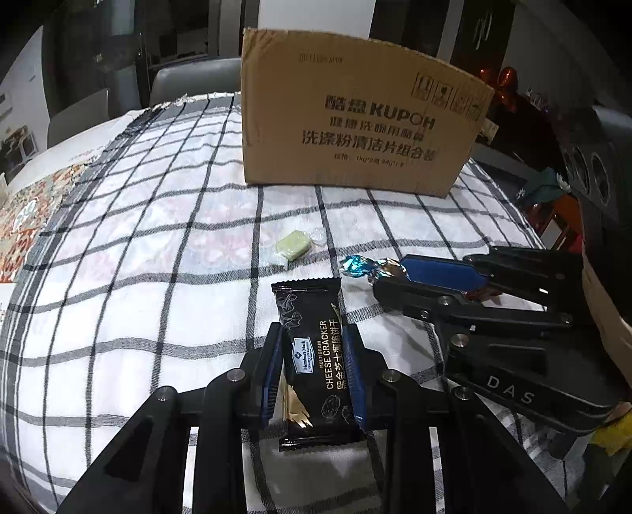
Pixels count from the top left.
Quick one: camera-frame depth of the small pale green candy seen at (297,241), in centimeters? 17.5 cm.
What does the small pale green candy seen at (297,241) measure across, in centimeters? 2.5 cm.
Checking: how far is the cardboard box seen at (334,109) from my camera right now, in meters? 0.166 m.
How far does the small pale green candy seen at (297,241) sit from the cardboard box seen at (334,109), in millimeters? 114 mm.
